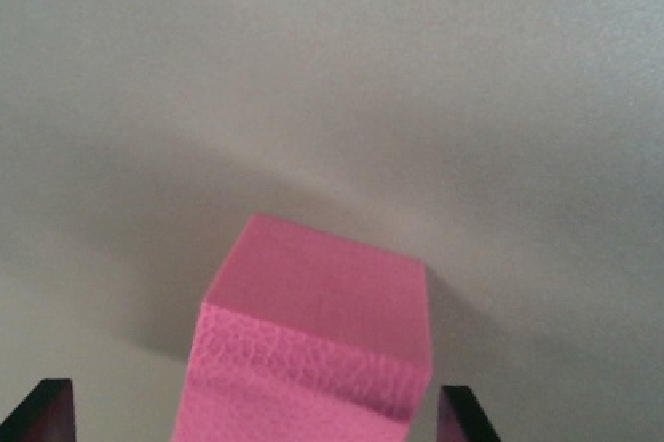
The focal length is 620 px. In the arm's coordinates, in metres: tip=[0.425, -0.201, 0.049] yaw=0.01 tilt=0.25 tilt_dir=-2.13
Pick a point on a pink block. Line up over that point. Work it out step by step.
Pink block: at (310, 369)
Spot straight below the gripper: (256, 413)
Offset right in the picture ≈ 0.015 m
Offset up in the picture ≈ 0.015 m
Picture right, in the arm's axes = (cos(yaw), sin(yaw)) = (cos(0.01), sin(0.01)) = (1.000, 0.010)
Picture up, in the arm's axes = (-sin(yaw), cos(yaw)) = (-0.010, 1.000)
Move = offset right × picture right + offset up × picture up = 0.015 × (1.000, 0.010) + 0.015 × (-0.010, 1.000) = (0.015, 0.015) m
Goal = tip + move = (0.425, -0.201) + (0.015, 0.015) = (0.440, -0.186) m
Length of the move = √(0.015² + 0.015²) = 0.021 m
Lined up before moving (within 0.02 m)? 0.021 ≥ 0.02, so no
